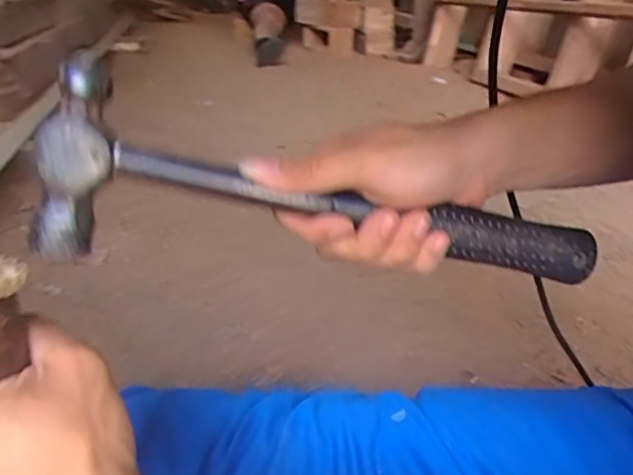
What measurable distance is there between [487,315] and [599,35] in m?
1.482

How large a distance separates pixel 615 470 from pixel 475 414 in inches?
3.48

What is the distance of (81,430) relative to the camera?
0.694ft

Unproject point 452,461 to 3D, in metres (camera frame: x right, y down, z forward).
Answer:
(0.088, 0.145, 0.368)

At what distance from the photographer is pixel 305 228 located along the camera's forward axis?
30.4cm

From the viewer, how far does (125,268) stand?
848 millimetres

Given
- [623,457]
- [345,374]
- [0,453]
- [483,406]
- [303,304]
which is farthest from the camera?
[303,304]

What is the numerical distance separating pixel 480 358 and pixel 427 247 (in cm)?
43.0

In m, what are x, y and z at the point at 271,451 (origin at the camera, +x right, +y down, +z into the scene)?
(-0.029, 0.139, 0.371)

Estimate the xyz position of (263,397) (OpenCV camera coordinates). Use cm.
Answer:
(-3.9, 11.6, 41.3)

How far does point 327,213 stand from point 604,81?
0.614 feet

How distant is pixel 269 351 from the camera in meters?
0.694

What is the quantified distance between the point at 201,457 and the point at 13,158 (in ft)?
2.559

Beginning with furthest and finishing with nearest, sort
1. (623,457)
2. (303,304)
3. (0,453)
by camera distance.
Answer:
(303,304) → (623,457) → (0,453)

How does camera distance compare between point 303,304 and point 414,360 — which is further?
point 303,304

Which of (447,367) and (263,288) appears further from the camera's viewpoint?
(263,288)

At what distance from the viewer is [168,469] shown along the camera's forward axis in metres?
0.355

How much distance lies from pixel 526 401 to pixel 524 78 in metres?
2.203

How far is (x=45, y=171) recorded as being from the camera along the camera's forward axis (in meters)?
0.273

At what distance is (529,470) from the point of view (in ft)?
1.186

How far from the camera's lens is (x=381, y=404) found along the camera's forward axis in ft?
1.352

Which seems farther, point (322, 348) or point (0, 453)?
point (322, 348)

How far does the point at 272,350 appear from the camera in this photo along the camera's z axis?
2.286 feet
